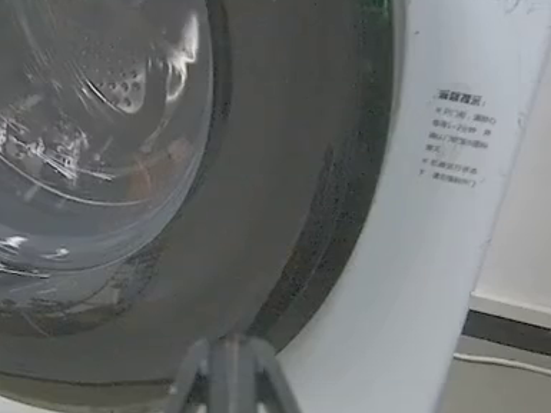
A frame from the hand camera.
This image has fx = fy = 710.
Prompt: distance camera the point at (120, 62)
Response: Depth: 0.443 m.

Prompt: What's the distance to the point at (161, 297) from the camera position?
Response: 0.420 m or so.

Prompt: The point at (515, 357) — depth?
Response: It's 0.989 m away.

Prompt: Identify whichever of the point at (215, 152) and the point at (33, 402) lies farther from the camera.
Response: The point at (33, 402) sits farther back.

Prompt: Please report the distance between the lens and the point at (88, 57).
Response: About 0.450 m.

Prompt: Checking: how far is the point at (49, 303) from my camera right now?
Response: The point at (49, 303) sits about 0.457 m away.

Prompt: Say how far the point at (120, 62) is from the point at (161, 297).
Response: Around 0.147 m.

